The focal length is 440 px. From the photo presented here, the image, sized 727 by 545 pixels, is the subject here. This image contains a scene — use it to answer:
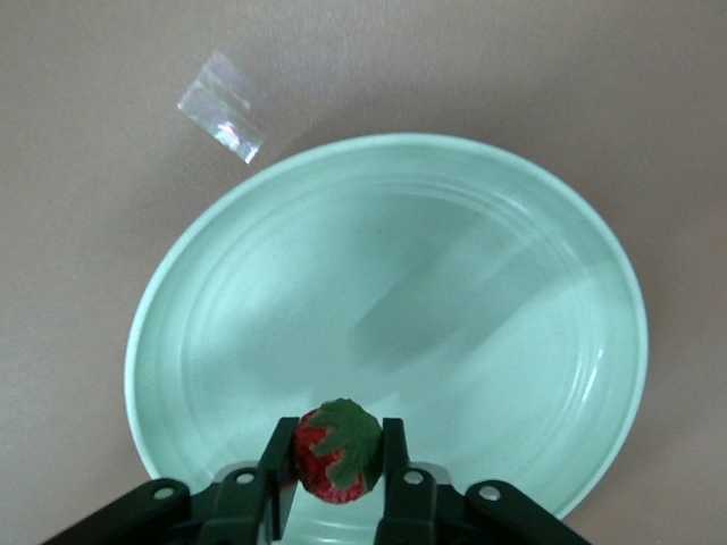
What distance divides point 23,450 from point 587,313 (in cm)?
24.4

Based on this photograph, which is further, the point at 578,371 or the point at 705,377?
the point at 705,377

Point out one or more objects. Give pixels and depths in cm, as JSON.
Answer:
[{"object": "plate", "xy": [227, 285], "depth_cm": 16.5}, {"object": "strawberry", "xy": [336, 452], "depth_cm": 13.2}]

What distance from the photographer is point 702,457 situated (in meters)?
0.224

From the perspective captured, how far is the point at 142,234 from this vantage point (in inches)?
6.43

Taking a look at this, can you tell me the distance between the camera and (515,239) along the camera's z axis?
16.6cm

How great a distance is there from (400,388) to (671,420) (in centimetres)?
14.0

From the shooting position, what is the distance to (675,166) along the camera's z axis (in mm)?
173

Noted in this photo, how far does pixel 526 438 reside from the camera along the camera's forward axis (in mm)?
197

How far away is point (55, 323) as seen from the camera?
6.74 inches

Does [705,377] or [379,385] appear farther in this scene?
[705,377]

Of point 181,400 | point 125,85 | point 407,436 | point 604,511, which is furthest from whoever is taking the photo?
point 604,511

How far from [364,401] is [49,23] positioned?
0.174 meters

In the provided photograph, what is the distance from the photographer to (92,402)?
0.604 ft

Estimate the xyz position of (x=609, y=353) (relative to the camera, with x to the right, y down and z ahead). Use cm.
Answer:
(9.8, 3.1, 17.6)

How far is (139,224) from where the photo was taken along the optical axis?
0.531ft

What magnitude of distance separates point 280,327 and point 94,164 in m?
0.088

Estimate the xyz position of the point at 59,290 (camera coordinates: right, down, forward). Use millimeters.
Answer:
(-118, 5, 167)
